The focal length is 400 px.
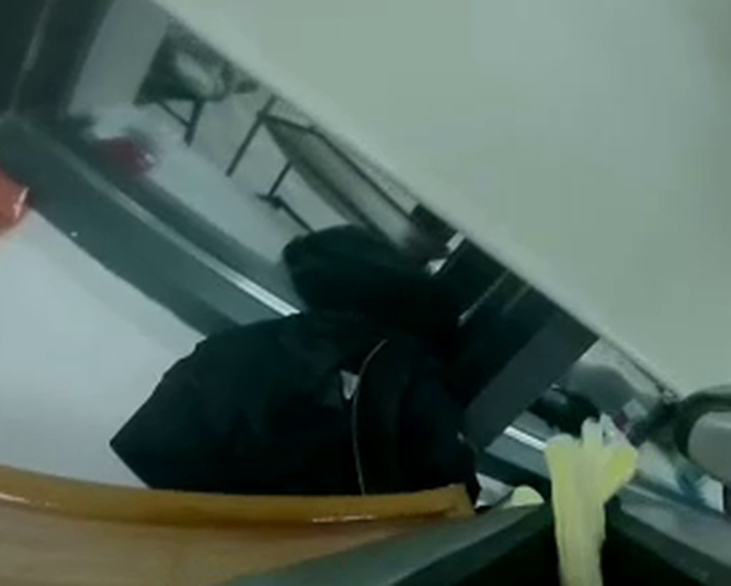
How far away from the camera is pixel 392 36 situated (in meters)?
0.325

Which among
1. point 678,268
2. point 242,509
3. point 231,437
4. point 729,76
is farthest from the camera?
point 231,437

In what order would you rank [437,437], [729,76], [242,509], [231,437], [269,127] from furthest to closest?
[269,127] → [437,437] → [231,437] → [729,76] → [242,509]

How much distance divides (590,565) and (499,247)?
336 mm

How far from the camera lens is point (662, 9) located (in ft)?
0.810

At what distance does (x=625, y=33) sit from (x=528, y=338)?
1.175ft

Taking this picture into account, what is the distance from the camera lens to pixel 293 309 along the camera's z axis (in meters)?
0.693

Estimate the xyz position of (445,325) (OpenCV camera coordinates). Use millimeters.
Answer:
(135, 56, 704)

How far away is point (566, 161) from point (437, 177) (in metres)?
0.119

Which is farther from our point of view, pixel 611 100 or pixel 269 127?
pixel 269 127

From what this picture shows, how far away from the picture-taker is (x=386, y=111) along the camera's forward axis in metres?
0.352

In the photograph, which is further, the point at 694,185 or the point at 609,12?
the point at 694,185

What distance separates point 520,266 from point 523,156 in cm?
11.0

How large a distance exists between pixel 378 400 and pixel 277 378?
115 mm

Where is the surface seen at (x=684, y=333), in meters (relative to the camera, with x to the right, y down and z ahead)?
(0.365, 0.047, 0.371)

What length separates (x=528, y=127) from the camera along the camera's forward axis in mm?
326

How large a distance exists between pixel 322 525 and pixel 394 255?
1.941ft

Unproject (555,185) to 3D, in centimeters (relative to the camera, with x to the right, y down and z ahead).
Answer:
(16.7, -10.4, 34.1)

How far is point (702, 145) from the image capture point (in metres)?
0.282

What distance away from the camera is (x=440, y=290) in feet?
2.387

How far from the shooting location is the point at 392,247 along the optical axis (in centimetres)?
76.9

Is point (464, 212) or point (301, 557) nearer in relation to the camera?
point (301, 557)

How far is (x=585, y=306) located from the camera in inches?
15.24
